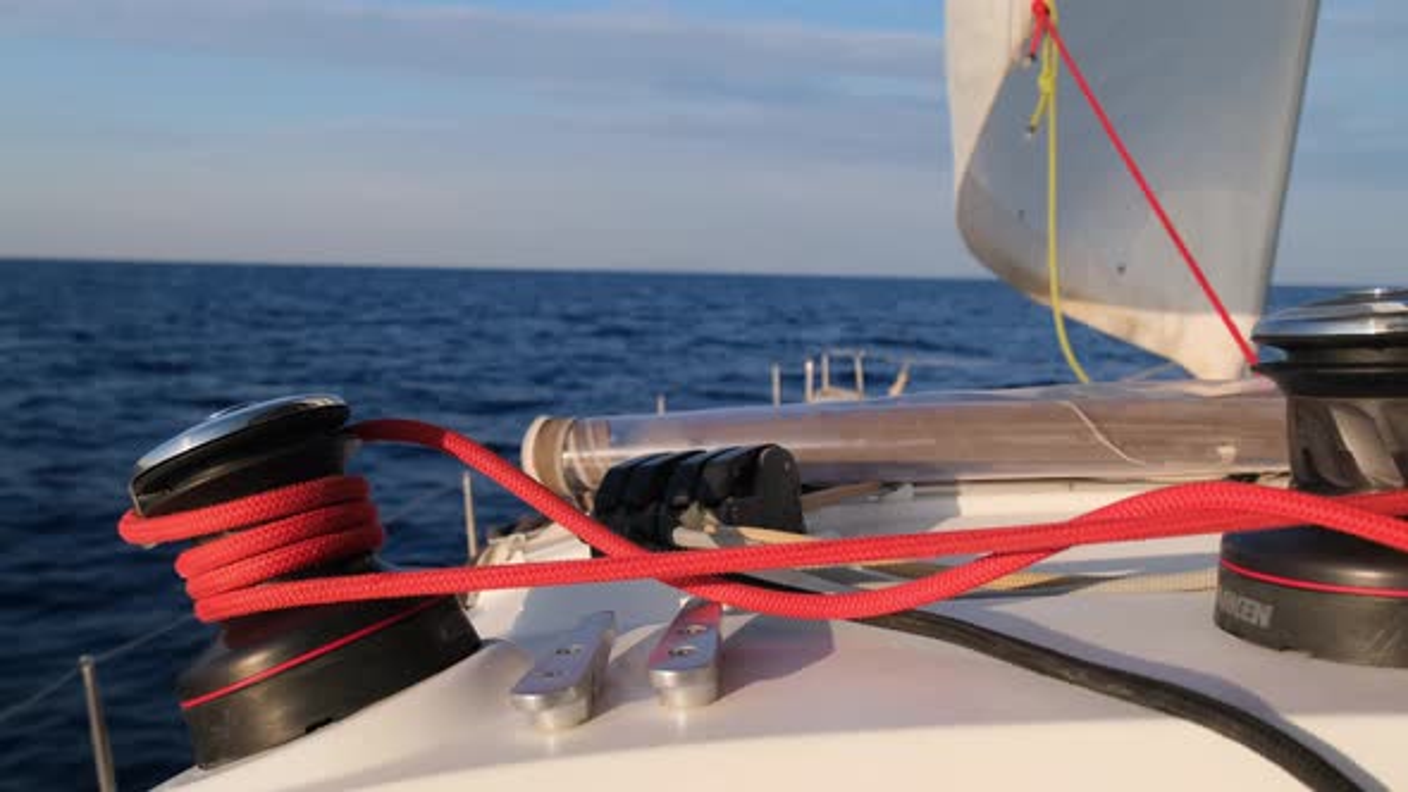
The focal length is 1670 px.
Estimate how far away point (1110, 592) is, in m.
1.003
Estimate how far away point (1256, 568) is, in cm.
86.4
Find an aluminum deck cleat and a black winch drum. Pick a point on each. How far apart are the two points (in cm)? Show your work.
Aluminum deck cleat: pixel (569, 676), depth ≈ 87.1 cm
Black winch drum: pixel (289, 645), depth ≈ 88.2 cm
Gap in the image plane ≈ 14.9 cm
Depth gap = 88.2 - 87.1 = 1.1 cm
Distance = √(gap in the image plane² + depth gap²) = √(14.9² + 1.1²) = 14.9 cm
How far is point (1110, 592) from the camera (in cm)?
100.3
